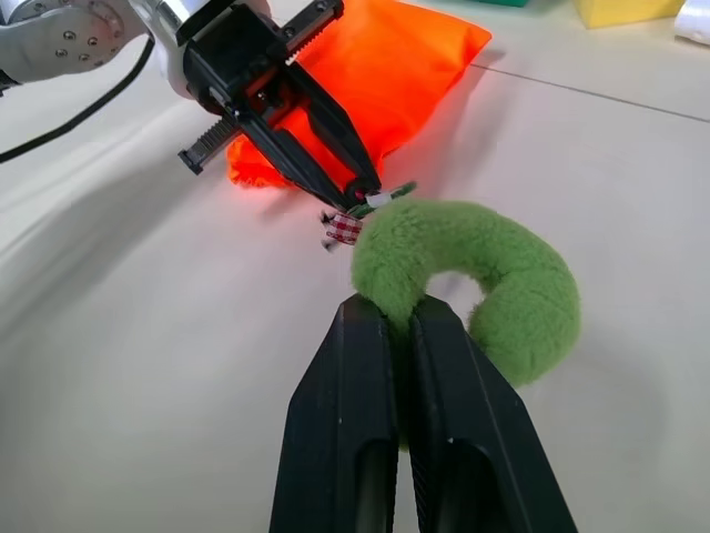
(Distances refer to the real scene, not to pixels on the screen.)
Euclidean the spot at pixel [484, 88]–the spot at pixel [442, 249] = 10.1 inches
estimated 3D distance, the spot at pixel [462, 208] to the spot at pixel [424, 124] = 8.5 inches
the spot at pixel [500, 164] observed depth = 10.0 inches
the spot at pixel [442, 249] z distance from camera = 3.6 inches
